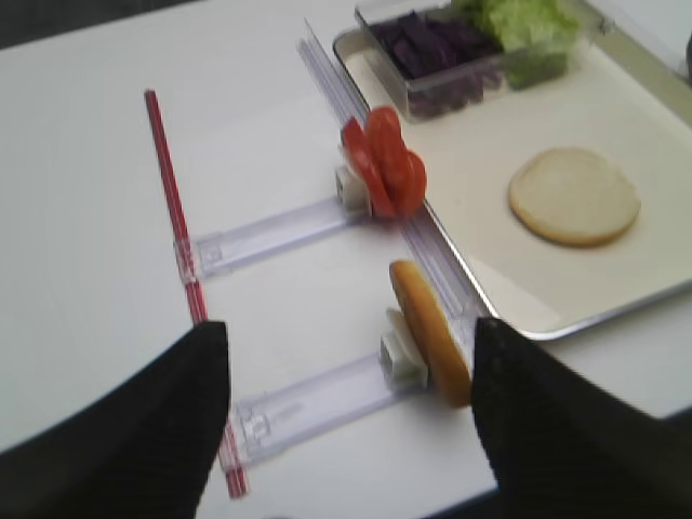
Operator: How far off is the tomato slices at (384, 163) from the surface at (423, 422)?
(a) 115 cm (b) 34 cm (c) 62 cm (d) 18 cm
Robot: (d)
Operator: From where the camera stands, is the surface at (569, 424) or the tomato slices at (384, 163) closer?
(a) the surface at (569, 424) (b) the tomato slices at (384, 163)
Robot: (a)
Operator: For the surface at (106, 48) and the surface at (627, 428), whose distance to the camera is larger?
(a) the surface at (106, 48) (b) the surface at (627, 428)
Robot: (a)
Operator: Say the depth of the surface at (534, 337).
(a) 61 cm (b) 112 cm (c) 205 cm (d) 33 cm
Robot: (d)
